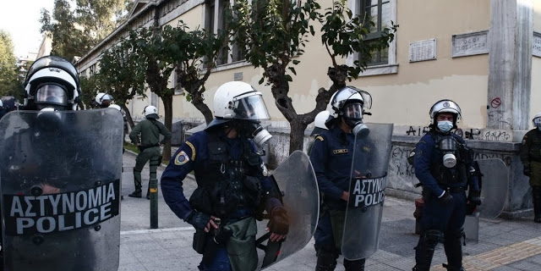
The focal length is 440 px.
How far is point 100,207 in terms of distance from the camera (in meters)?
2.54

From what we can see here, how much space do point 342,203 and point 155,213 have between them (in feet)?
11.7

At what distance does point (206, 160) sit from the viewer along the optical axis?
2.80m

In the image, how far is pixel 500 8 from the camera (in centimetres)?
738

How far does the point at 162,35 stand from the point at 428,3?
6467 millimetres

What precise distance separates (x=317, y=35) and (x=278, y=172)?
869 cm

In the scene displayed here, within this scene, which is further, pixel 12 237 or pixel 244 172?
pixel 244 172

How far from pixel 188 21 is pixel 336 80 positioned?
45.0 feet

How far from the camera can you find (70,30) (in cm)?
4597

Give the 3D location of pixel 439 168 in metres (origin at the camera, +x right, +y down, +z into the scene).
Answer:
(1.54, 0.30, 4.04)

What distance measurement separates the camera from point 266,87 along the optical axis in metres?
13.7

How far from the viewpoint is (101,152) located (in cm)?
256

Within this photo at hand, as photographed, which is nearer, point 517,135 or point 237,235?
point 237,235

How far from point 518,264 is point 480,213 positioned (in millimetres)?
782

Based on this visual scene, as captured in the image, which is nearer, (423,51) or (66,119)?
(66,119)

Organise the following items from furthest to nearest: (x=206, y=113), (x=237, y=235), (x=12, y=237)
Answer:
(x=206, y=113) > (x=237, y=235) > (x=12, y=237)

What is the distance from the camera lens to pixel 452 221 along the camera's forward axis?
4.05 meters

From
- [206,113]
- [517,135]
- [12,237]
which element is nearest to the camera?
[12,237]

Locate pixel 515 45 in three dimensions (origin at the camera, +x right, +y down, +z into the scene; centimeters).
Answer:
(401, -148, 729)

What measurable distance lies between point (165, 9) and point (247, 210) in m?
21.4

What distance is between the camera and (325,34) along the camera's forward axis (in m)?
7.29

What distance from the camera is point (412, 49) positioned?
8.86 metres

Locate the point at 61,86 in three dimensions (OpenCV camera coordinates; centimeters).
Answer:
(-135, -31, 288)
